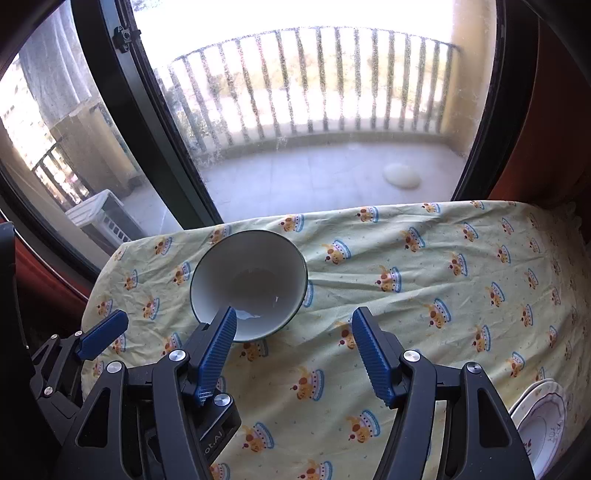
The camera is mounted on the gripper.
I'd like the distance from the camera to the spot at (221,143). Use inches. Use a full sentence.
The estimated depth of the spot at (221,143) from the camera is 17.5 inches.
Taking 20 inches as the threshold, is the spot at (267,268) beyond it from the camera?
no
whether the spot at (205,105) is farther from the viewer than the spot at (202,143)
no
I want to know how far the spot at (428,366) is from the camera. Use inches. Use a full sentence.
From the lens, the spot at (428,366) is about 2.6 inches away.
Estimate the camera's range to the spot at (372,305). Use inches. Use a full sentence.
Relative to the camera, the spot at (372,305) sits at a depth of 10.1 inches.
What's the distance between the spot at (428,366) and the spot at (205,105) (inches)? Use a full sentence.
The segment joining the spot at (428,366) and the spot at (205,105) has a length of 19.9 inches.
Estimate the camera's range to the spot at (192,263). Use inches. Use a full sentence.
The estimated depth of the spot at (192,263) from the camera is 12.8 inches.
